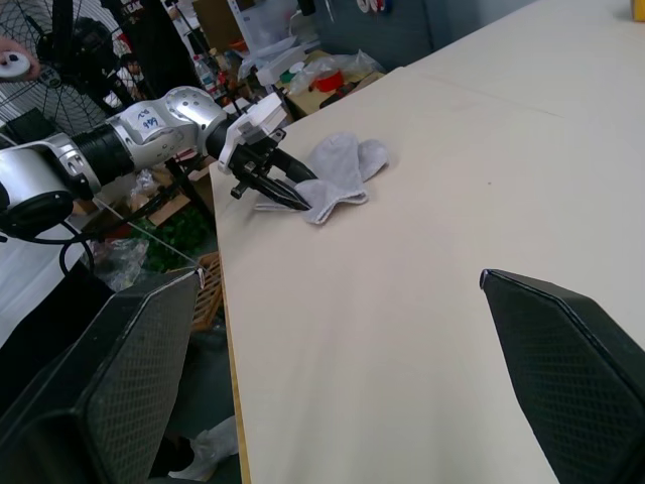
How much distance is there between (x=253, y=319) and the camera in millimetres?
344

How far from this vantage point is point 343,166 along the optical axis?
0.449m

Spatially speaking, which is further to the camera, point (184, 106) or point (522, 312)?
point (184, 106)

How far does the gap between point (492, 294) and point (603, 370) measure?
4.0 cm

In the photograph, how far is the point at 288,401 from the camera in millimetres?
265

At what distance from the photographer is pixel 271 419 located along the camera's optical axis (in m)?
0.258

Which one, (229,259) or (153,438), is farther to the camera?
(229,259)

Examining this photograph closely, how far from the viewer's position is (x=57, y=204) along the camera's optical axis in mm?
342

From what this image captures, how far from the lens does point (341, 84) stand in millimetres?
1233

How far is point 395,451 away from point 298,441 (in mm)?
62

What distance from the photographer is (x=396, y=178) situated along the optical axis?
16.57 inches

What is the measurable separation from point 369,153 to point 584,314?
1.305 ft

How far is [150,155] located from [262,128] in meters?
0.121

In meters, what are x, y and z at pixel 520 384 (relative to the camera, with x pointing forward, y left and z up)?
(0.086, -0.044, -0.032)

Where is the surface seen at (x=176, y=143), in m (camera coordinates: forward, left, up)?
(0.418, 0.152, 0.101)

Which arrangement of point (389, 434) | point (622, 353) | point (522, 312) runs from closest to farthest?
point (622, 353)
point (522, 312)
point (389, 434)

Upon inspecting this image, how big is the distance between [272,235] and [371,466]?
0.272m

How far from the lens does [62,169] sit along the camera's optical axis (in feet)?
1.178

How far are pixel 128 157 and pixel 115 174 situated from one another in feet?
0.072

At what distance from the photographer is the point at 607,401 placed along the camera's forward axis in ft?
0.198

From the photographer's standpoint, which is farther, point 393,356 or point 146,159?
point 146,159

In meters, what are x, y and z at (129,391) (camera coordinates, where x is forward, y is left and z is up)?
(0.063, 0.031, -0.025)

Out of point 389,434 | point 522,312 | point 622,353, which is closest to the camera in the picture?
point 622,353
